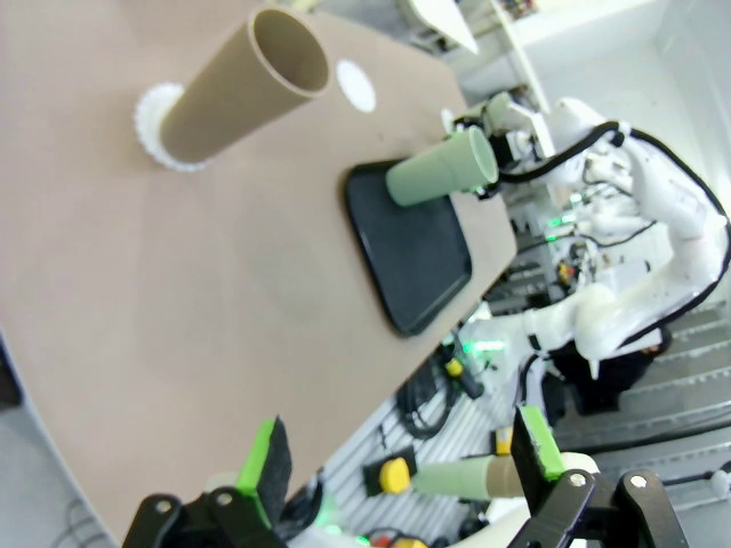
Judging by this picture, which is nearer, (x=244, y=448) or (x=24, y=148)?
(x=24, y=148)

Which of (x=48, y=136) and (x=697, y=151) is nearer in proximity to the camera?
(x=48, y=136)

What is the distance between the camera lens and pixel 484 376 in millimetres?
1072

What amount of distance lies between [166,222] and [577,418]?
3.75 m

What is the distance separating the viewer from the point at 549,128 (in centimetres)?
66.2

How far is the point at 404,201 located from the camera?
2.111 ft

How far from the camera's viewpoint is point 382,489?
0.72 m

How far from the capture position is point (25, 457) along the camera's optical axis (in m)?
0.25

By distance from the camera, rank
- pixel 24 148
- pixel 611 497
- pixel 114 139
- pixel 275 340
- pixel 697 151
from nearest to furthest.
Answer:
pixel 611 497 < pixel 24 148 < pixel 114 139 < pixel 275 340 < pixel 697 151

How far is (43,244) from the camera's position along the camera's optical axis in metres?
0.26

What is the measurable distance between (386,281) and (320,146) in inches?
8.88

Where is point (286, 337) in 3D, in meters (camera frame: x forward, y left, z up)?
(0.454, 0.079, -0.060)

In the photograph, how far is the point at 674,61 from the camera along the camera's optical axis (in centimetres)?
265.1

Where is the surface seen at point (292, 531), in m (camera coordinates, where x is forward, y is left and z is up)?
(0.509, 0.090, -0.350)

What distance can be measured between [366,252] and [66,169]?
1.306 ft

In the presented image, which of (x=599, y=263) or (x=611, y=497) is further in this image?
(x=599, y=263)

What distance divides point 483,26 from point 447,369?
3.64 m

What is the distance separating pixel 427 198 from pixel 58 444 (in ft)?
1.86

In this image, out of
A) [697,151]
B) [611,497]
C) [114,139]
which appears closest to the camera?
[611,497]

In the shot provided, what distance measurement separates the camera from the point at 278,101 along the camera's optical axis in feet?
0.93

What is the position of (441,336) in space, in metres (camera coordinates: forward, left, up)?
(0.713, -0.147, -0.093)

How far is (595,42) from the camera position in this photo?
289.5 cm

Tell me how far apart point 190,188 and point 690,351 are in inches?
164.00
